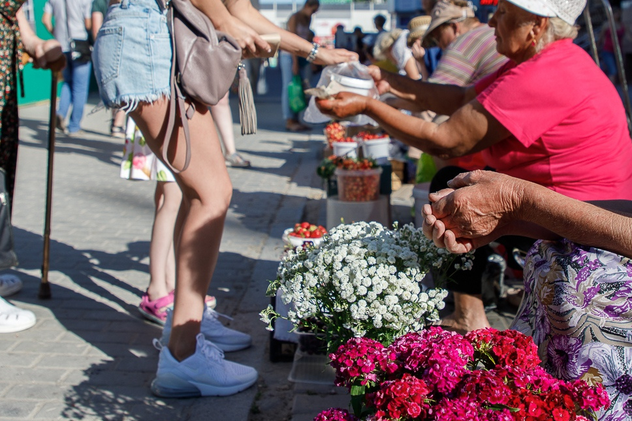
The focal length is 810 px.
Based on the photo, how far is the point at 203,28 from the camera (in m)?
2.59

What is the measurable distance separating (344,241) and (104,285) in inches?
83.4

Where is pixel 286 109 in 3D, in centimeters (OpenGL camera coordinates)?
(-47, 161, -1292)

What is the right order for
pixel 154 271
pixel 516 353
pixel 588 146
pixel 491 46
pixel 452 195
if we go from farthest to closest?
pixel 491 46
pixel 154 271
pixel 588 146
pixel 452 195
pixel 516 353

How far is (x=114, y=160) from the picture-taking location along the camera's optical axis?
8862 mm

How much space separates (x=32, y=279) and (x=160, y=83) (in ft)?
7.17

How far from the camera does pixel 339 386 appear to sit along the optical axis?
1.74 meters

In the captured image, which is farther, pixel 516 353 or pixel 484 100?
pixel 484 100

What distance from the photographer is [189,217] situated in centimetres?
275

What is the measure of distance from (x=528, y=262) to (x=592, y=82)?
982 millimetres

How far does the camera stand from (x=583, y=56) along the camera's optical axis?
2.83 metres

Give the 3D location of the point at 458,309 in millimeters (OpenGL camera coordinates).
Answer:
(551, -380, -3139)

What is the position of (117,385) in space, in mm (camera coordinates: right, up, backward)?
(-701, -617, -3036)

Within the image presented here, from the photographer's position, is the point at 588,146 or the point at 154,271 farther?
the point at 154,271

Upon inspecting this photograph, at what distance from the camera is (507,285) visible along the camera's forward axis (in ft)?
12.5

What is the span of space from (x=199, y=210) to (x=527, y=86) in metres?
1.17

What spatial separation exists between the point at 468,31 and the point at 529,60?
2384 mm

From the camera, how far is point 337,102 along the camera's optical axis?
3.05 meters

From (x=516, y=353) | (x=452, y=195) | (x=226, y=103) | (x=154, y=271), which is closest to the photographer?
(x=516, y=353)

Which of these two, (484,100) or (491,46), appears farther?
(491,46)

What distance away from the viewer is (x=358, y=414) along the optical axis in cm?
172

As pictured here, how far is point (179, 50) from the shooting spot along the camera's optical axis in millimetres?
2591

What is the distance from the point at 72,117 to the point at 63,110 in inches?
10.1
